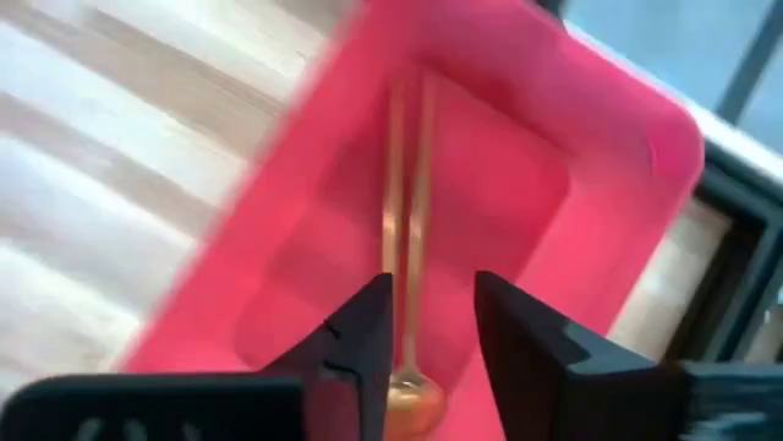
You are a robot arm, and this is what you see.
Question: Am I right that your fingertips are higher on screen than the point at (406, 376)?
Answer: Yes

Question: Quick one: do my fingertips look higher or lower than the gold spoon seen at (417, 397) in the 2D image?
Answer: Higher

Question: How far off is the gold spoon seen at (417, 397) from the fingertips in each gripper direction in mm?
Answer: Left by 2 mm, down by 90 mm, forward by 52 mm

